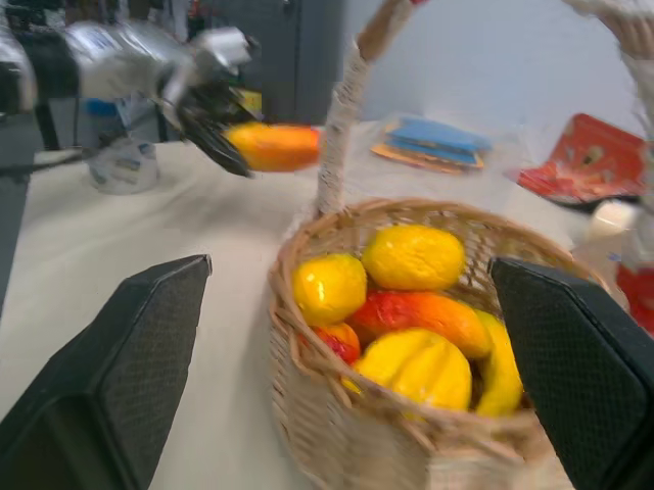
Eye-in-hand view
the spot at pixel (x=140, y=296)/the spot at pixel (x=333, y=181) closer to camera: The spot at pixel (x=140, y=296)
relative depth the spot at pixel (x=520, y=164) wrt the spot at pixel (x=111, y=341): 67.6 cm
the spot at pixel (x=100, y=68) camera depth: 33.8 cm
